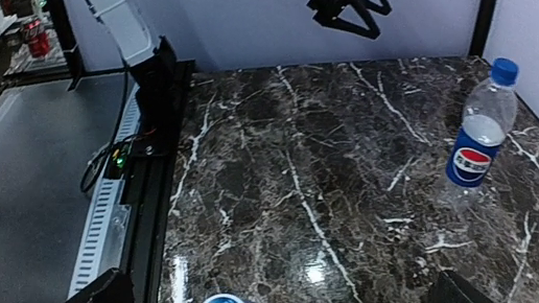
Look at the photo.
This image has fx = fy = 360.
Which way should the gripper move sideways to get away from the bottle at (491, 107), left or right?
Answer:
left
If the robot moves its gripper to the left, does the gripper head away from the blue cap at (505, 70)? Reply YES or NO.
Answer:
YES
